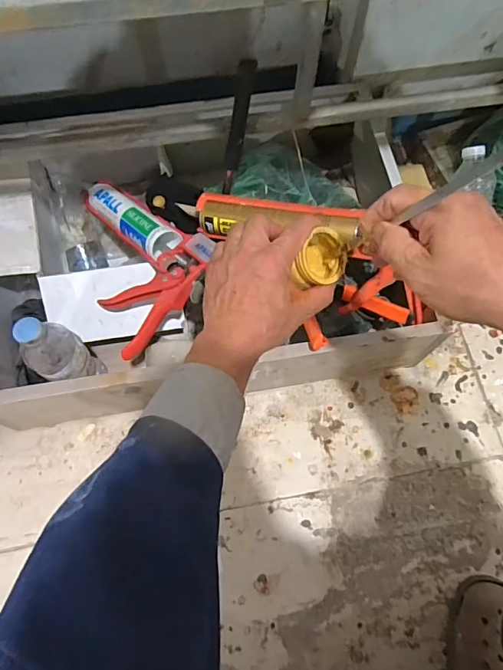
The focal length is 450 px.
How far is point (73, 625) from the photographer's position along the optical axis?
8.52 inches

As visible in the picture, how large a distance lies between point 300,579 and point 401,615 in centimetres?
13.8

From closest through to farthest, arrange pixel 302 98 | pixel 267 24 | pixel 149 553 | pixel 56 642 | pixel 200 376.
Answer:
pixel 56 642
pixel 149 553
pixel 200 376
pixel 302 98
pixel 267 24

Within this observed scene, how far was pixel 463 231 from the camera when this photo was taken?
0.944 ft

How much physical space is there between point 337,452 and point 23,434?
0.47 meters

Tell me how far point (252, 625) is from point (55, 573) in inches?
17.65

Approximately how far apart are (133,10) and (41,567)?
0.38 m

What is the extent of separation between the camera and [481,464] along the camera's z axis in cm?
67.1

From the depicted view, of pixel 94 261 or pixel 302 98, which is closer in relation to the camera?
pixel 302 98

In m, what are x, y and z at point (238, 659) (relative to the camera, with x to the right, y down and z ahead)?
(-0.016, 0.417, 0.580)

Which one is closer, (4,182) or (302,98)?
(302,98)

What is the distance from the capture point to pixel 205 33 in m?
0.74

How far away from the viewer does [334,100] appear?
0.75 metres

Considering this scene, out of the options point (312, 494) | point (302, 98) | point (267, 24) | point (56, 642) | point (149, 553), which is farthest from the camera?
point (267, 24)

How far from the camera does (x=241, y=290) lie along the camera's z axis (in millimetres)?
388

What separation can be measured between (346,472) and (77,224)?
1.816ft

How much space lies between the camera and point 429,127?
0.85 m

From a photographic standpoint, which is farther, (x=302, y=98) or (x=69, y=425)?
(x=69, y=425)

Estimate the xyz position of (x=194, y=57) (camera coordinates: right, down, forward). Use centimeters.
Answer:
(-9.7, -47.4, 77.0)

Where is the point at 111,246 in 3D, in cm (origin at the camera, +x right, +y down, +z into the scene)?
(-24.0, -15.2, 77.5)

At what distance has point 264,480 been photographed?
2.169ft

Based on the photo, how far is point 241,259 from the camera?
1.288 feet

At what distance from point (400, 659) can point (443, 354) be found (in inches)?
17.01
